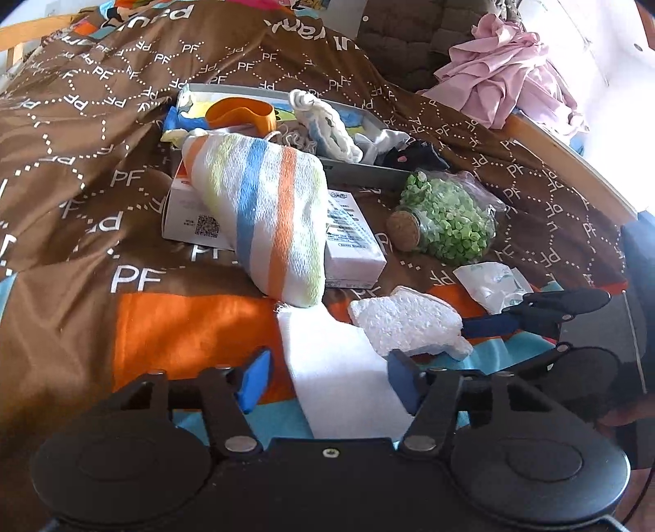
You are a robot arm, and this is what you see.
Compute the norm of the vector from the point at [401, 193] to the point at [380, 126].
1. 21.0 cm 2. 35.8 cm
1.
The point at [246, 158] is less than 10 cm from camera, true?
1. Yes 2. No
2.
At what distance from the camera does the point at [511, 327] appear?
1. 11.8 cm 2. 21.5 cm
2.
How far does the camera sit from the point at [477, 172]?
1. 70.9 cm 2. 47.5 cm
2.
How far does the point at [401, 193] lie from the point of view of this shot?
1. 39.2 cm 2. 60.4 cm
1.
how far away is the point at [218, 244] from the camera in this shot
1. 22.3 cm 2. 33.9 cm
1.
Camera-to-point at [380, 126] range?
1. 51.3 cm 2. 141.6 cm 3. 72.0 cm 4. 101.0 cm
1.
